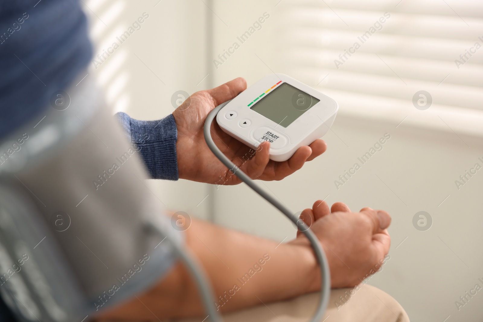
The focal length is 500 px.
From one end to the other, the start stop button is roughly 0.04 m.
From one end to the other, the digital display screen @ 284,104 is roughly 0.08 m.
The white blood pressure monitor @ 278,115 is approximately 0.09 m in width.
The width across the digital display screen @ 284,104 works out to 0.05 m.
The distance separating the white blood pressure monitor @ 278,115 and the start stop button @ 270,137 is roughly 0.03 m.
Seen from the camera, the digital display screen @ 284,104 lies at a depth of 0.55 m.
